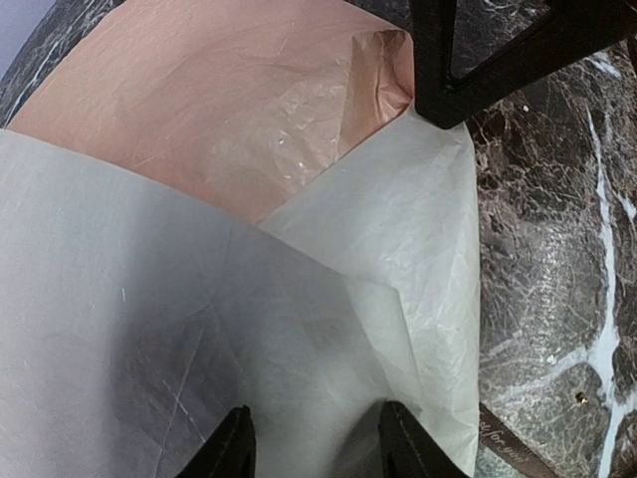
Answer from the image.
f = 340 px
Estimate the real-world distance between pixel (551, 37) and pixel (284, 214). Approx. 10.1 centimetres.
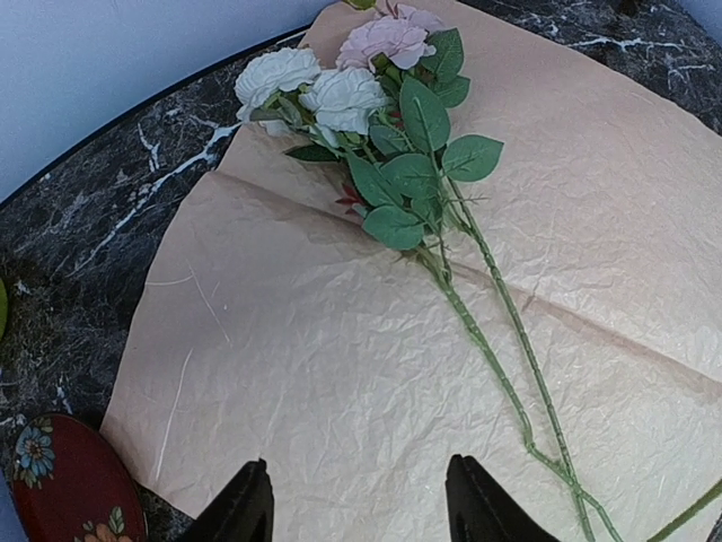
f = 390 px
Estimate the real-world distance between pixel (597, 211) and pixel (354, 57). Approx. 22.9 centimetres.
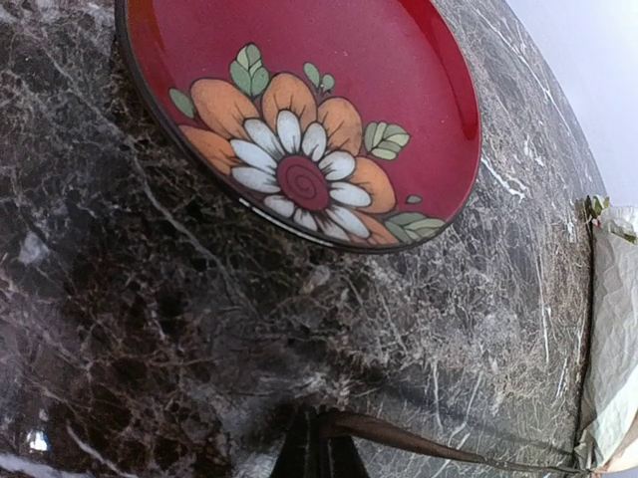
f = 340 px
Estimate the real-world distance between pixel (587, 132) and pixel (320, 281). Approx. 59.2 centimetres.
